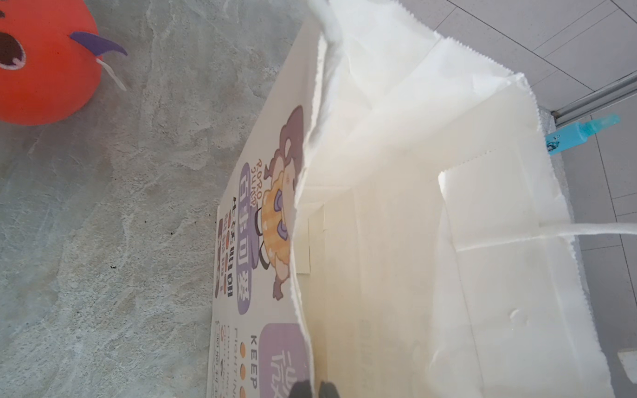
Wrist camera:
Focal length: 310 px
[request] For this image, determine the depth of the point at (226, 304). Report lengths in centimeters.
[reply] It's 21.3 centimeters away.
[request] I'd like the distance from the camera to the point at (22, 173). Report lengths in centimeters.
[reply] 27.3 centimeters.
[request] How far is the point at (228, 39) from where the picture was taken? Report lengths in centimeters.
[reply] Depth: 42.1 centimeters.
[request] Need the camera-distance difference: the point at (174, 219) minus the point at (258, 367). Report lengths in centimeters.
[reply] Just about 18.9 centimeters.
[request] For this photo, is the point at (570, 73) or the point at (444, 146) closer to the camera?
[reply] Pretty sure it's the point at (444, 146).
[request] how far is it the point at (228, 39) to the point at (258, 367)
Report lengths in centimeters.
[reply] 40.3 centimeters
